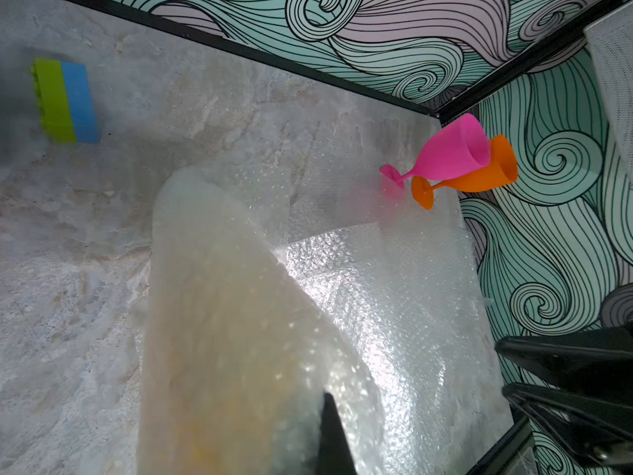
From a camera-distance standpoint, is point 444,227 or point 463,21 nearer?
point 463,21

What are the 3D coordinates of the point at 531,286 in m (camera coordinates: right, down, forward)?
(0.497, 0.108, 0.663)

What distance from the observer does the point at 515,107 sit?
66.5cm

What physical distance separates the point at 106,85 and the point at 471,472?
2.607 feet

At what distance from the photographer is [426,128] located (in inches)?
27.15

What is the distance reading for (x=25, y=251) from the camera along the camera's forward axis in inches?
9.69

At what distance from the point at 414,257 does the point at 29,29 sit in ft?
1.993

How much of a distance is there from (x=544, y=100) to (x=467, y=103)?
15.5cm

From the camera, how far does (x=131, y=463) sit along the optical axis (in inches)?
10.05

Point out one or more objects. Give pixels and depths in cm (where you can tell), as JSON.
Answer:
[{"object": "green-and-blue block", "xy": [66, 102], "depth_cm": 26.5}, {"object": "bubble wrap sleeve", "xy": [224, 334]}, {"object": "orange glass", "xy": [489, 170]}, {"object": "magenta glass", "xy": [449, 152]}]

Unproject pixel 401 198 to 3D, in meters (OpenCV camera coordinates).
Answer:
(0.168, -0.072, 0.568)

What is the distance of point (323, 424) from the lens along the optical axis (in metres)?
0.076

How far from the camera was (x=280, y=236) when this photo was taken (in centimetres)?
39.3

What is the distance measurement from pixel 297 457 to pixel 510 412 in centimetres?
78.1

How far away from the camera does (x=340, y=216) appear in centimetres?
46.5

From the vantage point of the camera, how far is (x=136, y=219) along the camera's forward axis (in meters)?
0.302

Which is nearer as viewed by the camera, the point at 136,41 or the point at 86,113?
the point at 86,113
